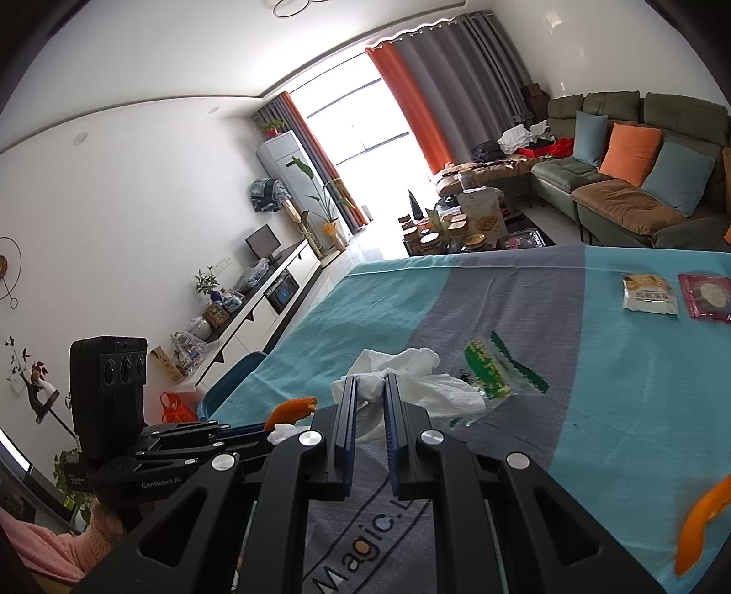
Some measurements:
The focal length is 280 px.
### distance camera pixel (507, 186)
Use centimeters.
182.4 centimeters

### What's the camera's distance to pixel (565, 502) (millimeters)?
44 millimeters

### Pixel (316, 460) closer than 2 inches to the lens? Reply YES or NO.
NO

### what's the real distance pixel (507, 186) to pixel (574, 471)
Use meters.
2.256 meters

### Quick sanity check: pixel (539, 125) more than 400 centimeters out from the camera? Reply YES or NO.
NO

